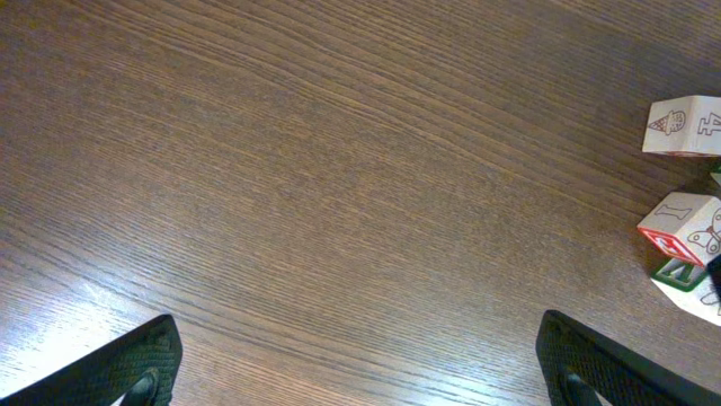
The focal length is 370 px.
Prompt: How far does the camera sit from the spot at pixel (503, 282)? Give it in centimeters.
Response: 24

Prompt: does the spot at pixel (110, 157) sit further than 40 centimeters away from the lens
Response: No

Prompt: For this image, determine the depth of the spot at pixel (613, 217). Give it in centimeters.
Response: 23

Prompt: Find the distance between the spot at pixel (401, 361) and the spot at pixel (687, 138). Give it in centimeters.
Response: 21

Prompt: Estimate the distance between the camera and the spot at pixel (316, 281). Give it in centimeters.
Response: 24

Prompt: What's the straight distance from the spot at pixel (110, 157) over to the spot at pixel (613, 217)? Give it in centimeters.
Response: 32

